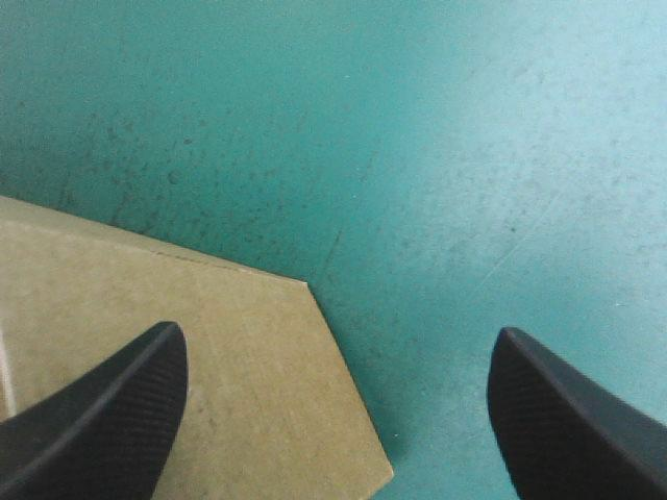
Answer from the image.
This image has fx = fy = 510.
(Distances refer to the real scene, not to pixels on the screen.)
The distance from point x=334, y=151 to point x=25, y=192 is twenty-four centimetres.
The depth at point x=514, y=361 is eleven centimetres.
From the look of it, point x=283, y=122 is twenty-nine centimetres from the camera.
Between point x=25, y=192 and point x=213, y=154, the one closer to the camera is point x=213, y=154.
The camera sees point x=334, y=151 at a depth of twenty-eight centimetres.
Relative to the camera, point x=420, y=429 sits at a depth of twenty-six centimetres.
